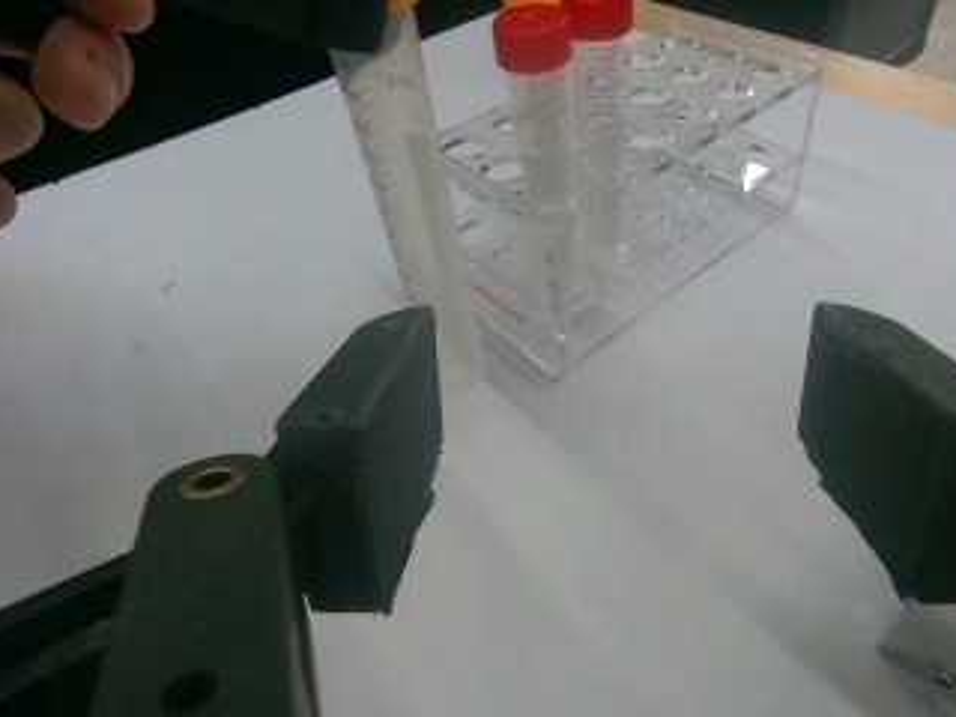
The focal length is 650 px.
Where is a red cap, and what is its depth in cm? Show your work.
Pixel: (539, 37)
Opposite edges: (494, 38), (569, 38)
Size in pixels = 569 - 494 = 75 px
Physical size ~ 2.0 cm
Distance from the camera = focal length * physical size / size in pixels = 650 * 2.0 / 75 = 17.3 cm
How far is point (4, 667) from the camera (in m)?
0.060
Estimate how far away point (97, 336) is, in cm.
28.9
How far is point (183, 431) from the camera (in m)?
0.248
